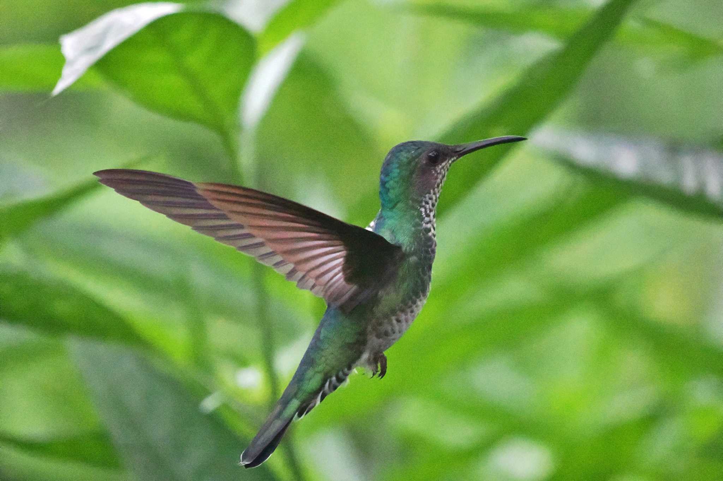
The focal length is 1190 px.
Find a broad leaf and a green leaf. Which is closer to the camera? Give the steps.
Broad leaf: at (157, 421), depth ≈ 38.8 cm
Green leaf: at (168, 60), depth ≈ 32.0 cm
Comparison: 32.0 < 38.8
Closer: green leaf
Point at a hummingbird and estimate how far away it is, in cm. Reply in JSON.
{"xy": [325, 262], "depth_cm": 27.0}
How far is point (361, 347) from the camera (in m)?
0.29
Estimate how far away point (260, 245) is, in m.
0.25
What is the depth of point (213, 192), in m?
0.23
